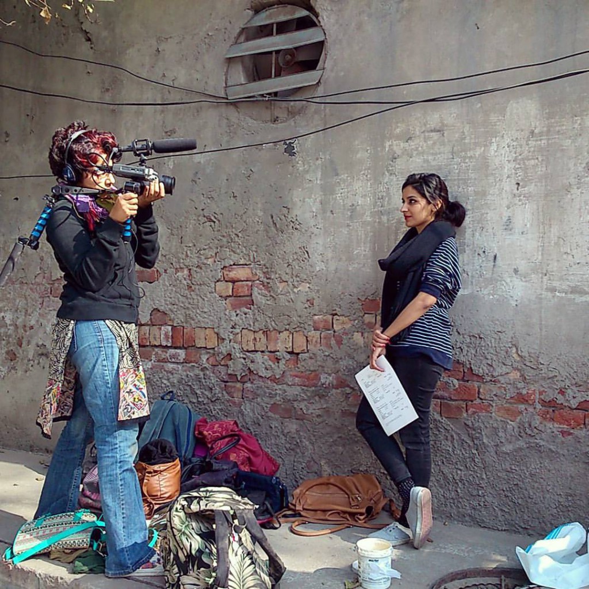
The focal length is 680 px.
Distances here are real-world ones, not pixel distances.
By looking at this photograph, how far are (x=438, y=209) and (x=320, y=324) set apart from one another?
976 millimetres

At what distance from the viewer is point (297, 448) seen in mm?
3926

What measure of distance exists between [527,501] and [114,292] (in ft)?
7.15

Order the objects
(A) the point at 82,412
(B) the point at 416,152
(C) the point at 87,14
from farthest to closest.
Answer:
(C) the point at 87,14
(B) the point at 416,152
(A) the point at 82,412

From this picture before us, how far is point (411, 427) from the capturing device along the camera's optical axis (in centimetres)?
321

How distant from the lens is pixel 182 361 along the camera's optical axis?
14.2ft

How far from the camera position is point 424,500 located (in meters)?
3.02

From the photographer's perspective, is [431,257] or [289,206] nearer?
[431,257]

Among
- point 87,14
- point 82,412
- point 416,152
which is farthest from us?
point 87,14

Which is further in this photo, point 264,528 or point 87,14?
point 87,14

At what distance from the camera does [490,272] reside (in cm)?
338

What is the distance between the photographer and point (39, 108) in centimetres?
493

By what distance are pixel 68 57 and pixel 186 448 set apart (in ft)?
9.43

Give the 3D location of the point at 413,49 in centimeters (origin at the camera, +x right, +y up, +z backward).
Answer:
(62, 129, -357)

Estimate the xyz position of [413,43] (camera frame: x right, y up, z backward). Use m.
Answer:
(0.63, 1.32, -3.57)

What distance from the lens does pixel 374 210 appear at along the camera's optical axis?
370 centimetres

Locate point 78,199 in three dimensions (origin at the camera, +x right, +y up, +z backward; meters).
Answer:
(-0.88, 0.38, -2.77)

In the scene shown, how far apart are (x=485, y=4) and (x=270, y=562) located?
2796 mm

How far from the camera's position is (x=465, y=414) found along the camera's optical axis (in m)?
3.45

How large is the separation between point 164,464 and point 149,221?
1295 millimetres

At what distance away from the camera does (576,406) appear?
10.5ft

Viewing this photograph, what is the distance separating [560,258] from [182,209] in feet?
7.59
